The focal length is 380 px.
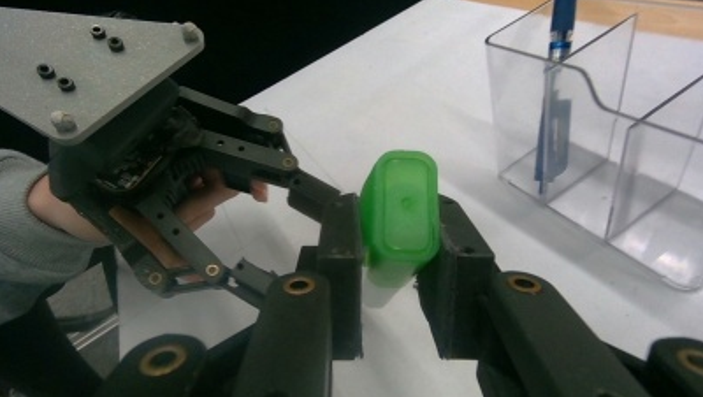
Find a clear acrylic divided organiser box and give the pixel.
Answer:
(616, 143)

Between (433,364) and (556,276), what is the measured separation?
0.082 m

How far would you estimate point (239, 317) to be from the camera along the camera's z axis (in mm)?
256

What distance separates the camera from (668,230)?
167 mm

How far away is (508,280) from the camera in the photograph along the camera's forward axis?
7.3cm

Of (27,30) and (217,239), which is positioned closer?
(27,30)

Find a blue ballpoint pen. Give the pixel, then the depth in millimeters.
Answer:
(552, 90), 179 millimeters

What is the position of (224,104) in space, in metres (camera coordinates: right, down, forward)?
(-0.064, -0.048, 0.194)

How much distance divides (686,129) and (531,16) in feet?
0.315

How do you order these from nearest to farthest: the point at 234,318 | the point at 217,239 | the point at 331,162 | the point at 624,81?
the point at 624,81 < the point at 234,318 < the point at 217,239 < the point at 331,162

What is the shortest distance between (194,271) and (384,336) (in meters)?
0.111

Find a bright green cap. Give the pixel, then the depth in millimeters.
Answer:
(401,223), 85 millimeters

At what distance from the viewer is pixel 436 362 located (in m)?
0.195

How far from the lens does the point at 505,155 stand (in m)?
0.248

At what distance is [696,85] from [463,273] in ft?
0.553

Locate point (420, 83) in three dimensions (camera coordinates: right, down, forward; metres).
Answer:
(0.071, -0.118, 0.392)

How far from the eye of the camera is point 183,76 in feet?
2.912

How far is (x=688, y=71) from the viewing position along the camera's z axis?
0.671 ft

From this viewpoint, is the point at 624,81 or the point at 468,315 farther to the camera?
the point at 624,81

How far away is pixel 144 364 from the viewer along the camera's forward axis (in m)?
0.055
